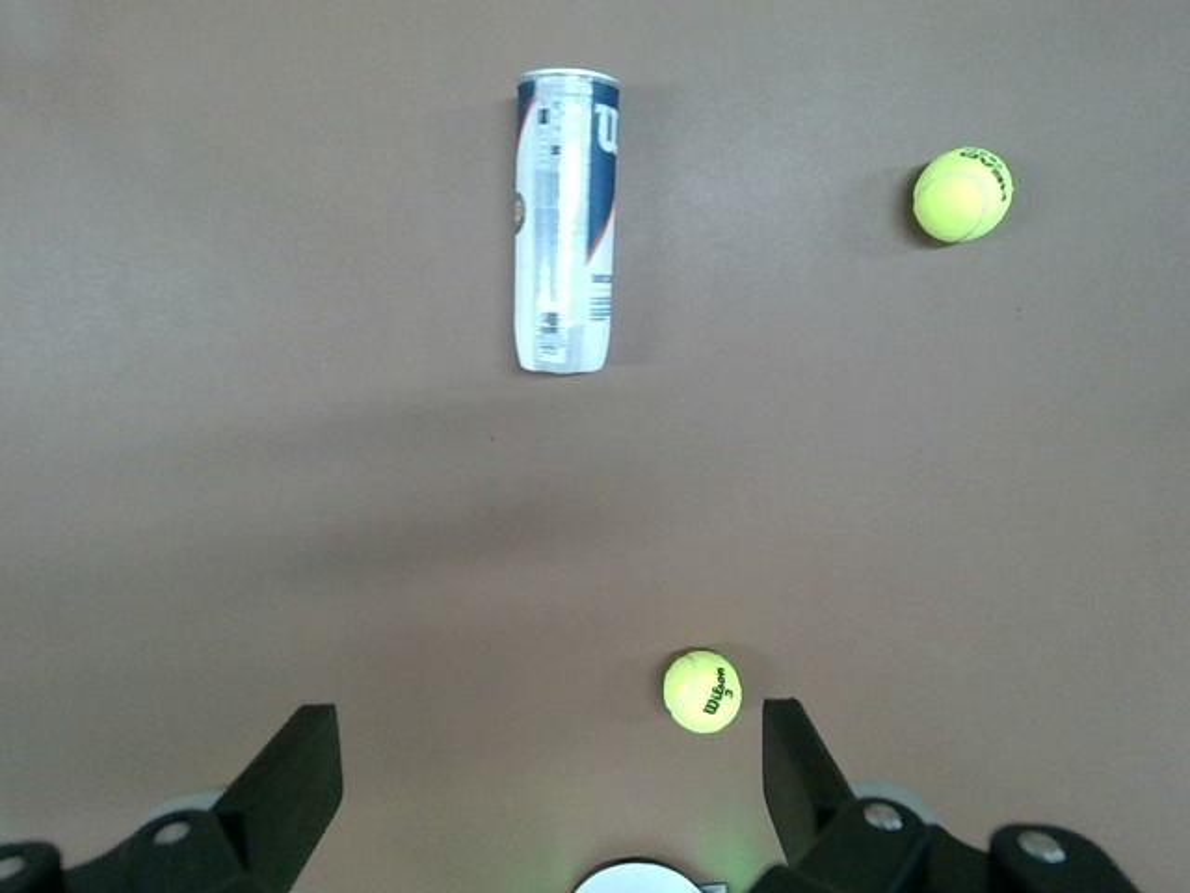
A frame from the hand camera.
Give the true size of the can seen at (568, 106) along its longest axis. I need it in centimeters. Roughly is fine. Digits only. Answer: 21
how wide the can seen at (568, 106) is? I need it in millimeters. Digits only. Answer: 70
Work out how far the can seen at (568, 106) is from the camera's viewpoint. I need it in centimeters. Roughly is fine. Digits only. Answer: 48
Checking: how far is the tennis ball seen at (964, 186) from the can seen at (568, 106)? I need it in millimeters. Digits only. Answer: 287
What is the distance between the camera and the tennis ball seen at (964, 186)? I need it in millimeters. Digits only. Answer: 512
